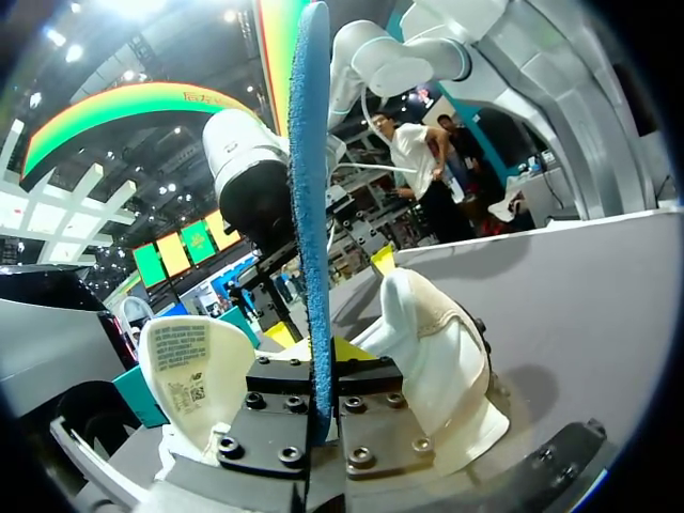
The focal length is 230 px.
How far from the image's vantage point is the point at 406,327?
11.1 cm

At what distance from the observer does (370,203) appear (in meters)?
2.477

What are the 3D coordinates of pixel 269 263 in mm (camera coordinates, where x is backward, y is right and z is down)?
(-204, -60, 7)

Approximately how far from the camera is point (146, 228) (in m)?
5.071

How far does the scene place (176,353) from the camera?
87 millimetres

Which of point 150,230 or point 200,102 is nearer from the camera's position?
point 200,102

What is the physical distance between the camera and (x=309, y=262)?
0.065 m

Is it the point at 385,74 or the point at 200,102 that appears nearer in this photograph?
the point at 385,74

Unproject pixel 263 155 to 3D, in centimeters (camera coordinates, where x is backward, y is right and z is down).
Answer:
(-20.1, -7.0, -9.9)

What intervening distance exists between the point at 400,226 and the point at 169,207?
629.0 centimetres

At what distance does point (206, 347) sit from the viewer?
102 millimetres

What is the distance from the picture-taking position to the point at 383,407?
0.202ft

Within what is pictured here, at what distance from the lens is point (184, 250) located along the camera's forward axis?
5.665m

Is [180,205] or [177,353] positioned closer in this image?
[177,353]

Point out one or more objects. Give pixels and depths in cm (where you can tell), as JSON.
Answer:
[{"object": "insole", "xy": [311, 214], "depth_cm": 6.1}, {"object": "shoe", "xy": [444, 358]}]

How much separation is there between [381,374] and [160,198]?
23.060ft

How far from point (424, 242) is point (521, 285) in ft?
8.391

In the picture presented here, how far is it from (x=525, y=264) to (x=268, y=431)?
0.333m
